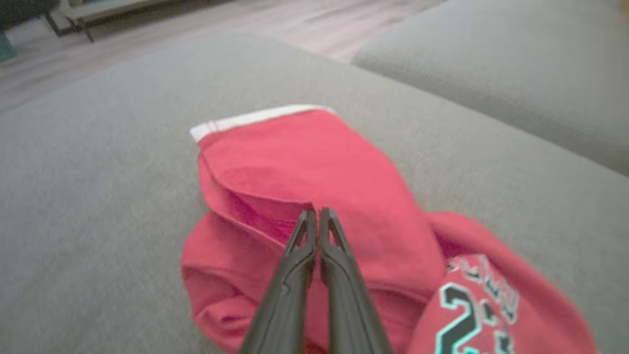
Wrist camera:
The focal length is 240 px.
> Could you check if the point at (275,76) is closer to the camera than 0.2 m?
nope
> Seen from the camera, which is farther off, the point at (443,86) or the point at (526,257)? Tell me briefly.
The point at (443,86) is the farther one.
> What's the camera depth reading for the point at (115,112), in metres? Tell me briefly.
Maybe 0.309 m.
